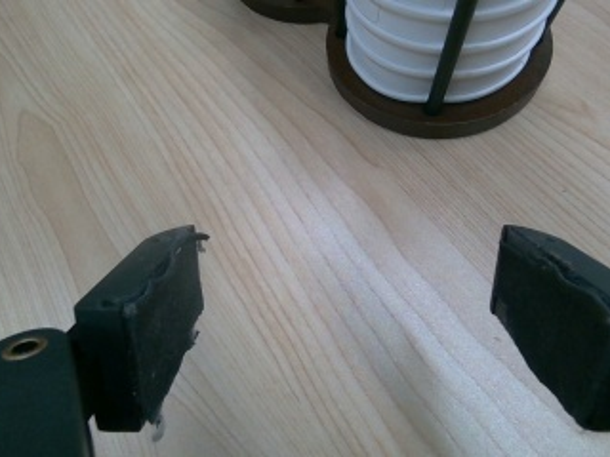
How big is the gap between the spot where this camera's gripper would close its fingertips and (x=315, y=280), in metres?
0.06

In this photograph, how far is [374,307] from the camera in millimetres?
163

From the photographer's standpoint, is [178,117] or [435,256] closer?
[435,256]

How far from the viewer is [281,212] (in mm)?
184

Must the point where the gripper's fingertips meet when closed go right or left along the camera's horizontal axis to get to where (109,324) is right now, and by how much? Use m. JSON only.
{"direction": "left", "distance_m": 0.040}

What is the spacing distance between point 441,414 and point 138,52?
0.781ft

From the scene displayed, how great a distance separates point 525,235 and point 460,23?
0.278 ft

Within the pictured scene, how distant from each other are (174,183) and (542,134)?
0.564 feet

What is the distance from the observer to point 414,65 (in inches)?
6.55

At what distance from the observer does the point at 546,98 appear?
0.19 m

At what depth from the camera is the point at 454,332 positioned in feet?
0.51

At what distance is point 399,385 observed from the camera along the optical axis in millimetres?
150

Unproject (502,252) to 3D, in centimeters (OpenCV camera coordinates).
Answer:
(4.5, 0.5, 9.3)

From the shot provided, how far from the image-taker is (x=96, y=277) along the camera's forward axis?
0.597 feet

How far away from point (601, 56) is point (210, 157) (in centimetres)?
19.8

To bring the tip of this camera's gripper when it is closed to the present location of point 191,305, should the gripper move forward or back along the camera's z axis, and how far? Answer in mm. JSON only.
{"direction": "back", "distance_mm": 25}

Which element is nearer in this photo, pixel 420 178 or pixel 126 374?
pixel 126 374

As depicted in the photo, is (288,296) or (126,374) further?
(288,296)

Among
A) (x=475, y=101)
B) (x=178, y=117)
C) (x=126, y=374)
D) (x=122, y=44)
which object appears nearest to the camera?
(x=126, y=374)

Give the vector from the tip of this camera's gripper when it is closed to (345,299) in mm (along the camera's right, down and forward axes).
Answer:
(5, 22, 53)

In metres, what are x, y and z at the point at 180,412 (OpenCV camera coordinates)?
(-0.046, 0.069, 0.155)

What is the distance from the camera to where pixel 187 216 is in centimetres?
18.9

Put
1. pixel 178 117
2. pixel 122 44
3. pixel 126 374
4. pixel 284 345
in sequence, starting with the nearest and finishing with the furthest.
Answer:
pixel 126 374 < pixel 284 345 < pixel 178 117 < pixel 122 44

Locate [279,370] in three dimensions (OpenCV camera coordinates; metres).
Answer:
(-0.010, 0.054, 0.157)

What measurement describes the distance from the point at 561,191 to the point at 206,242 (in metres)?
0.15

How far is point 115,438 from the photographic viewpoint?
14.9 cm

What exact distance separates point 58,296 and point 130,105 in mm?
104
